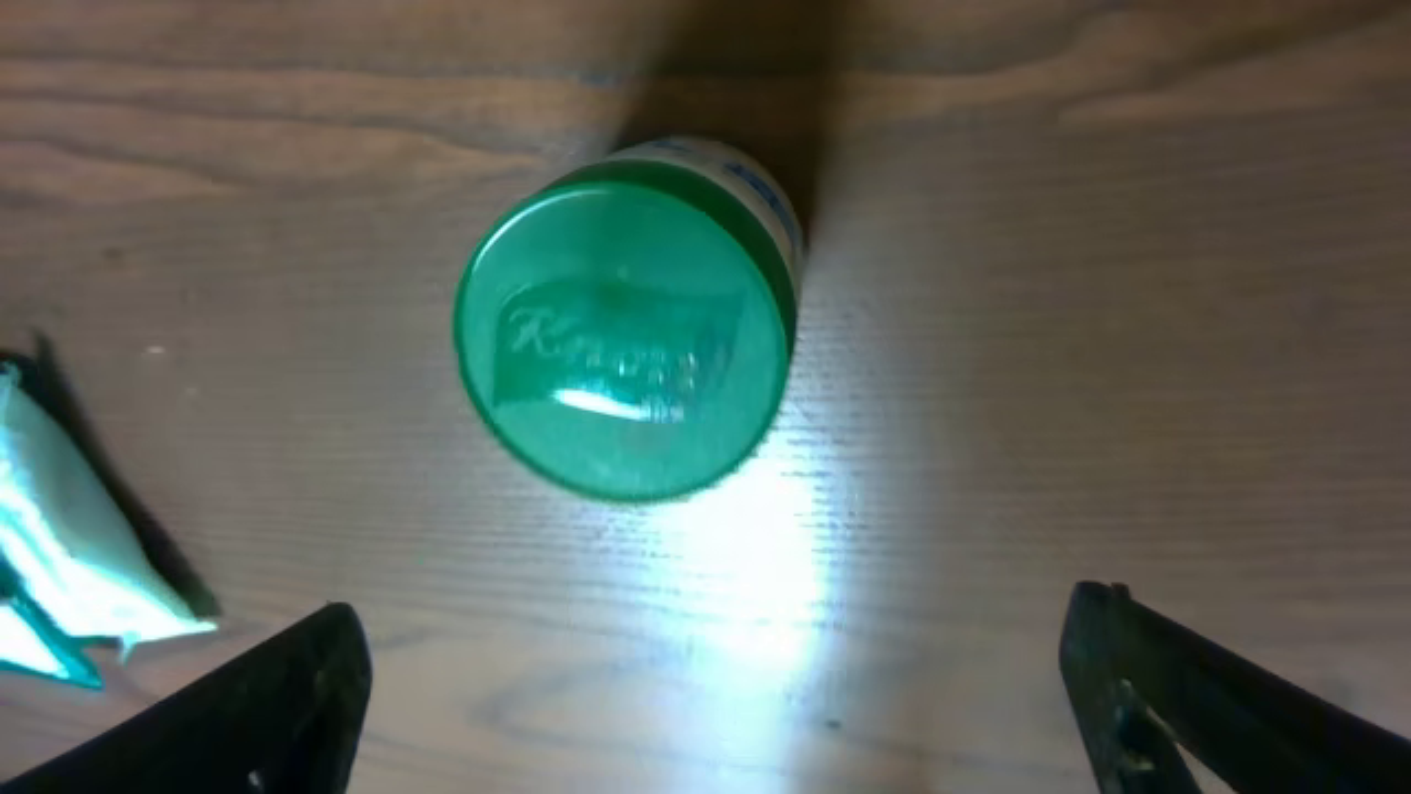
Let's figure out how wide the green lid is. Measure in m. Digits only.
0.062
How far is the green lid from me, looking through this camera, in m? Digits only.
0.127
